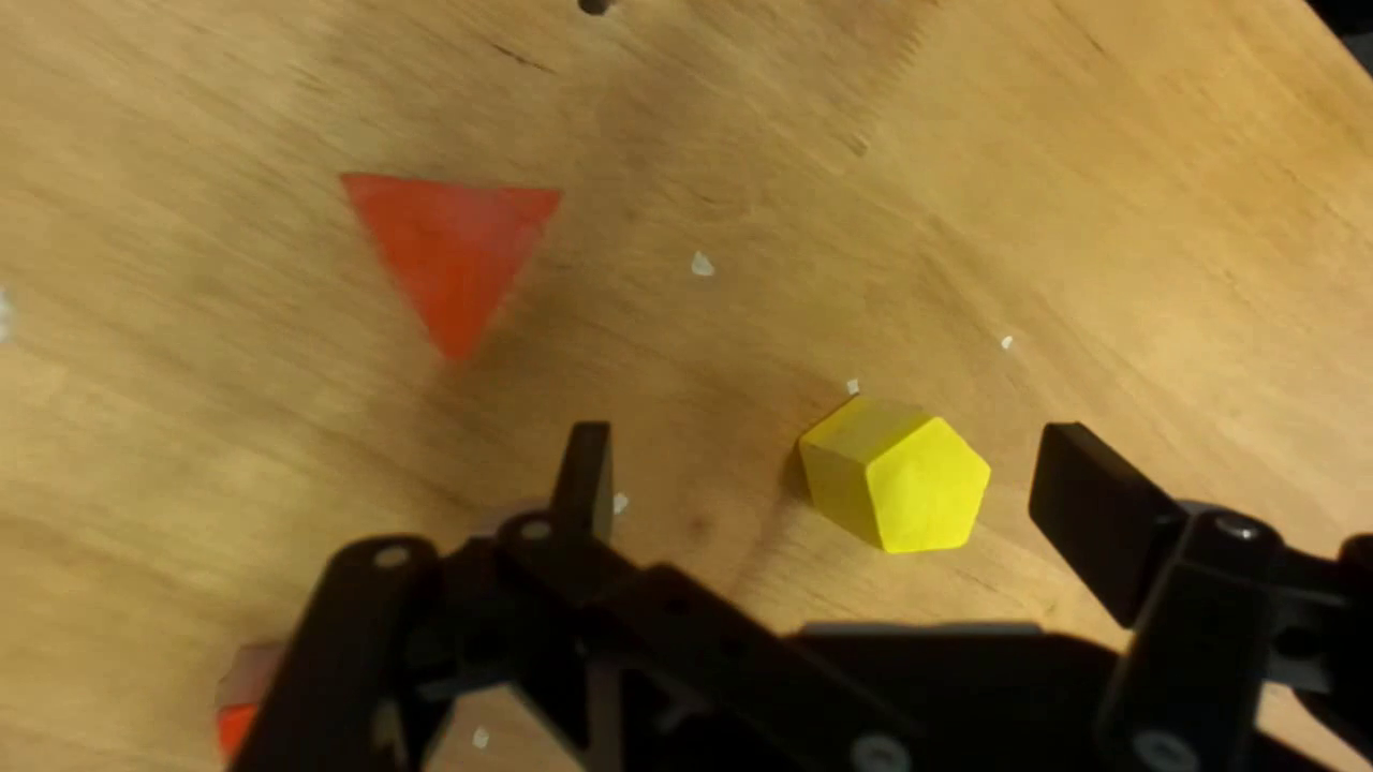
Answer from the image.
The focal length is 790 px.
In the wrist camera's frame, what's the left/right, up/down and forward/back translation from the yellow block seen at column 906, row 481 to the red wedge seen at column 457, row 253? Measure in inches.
left: 4.8 / up: 2.4 / back: 0.2

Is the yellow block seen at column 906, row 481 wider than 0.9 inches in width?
yes

